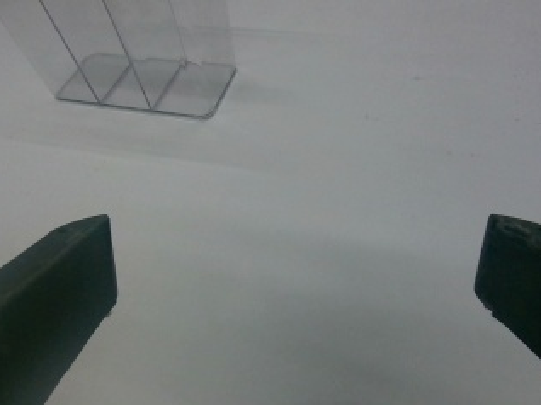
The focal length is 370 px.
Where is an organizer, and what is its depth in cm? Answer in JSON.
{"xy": [133, 55], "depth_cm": 21.6}
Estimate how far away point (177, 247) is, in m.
0.189
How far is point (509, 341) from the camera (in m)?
0.148
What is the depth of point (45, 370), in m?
0.065
